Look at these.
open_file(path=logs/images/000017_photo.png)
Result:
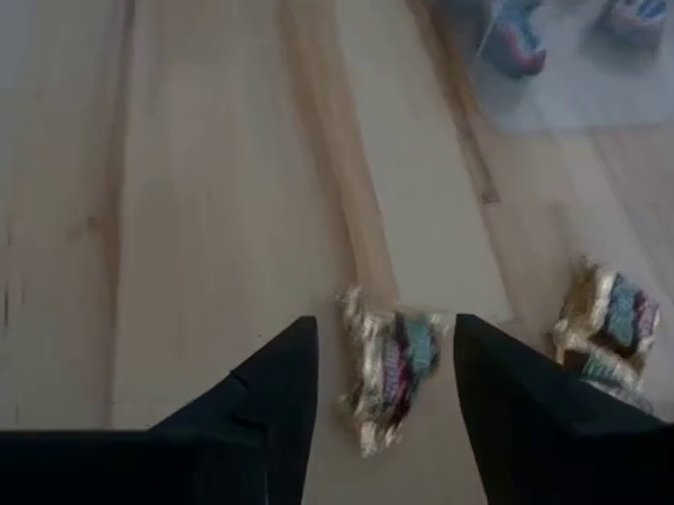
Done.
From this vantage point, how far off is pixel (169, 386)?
13.3 cm
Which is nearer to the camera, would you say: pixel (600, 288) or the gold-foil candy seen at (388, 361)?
the gold-foil candy seen at (388, 361)
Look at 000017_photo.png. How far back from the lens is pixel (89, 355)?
13.3 cm
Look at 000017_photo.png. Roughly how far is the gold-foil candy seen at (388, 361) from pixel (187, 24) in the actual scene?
17.3 cm
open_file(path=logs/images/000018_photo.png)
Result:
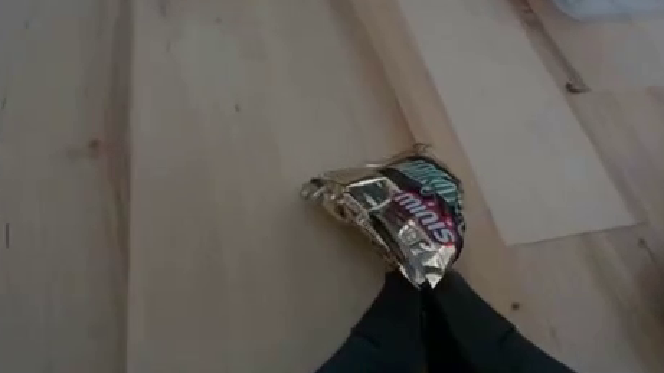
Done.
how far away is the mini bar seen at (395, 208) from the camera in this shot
10.7 cm
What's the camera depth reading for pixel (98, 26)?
15.7 cm
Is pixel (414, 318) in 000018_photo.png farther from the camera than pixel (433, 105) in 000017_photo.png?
no
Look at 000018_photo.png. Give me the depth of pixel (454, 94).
14.9 cm
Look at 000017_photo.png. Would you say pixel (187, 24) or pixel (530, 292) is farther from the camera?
pixel (187, 24)
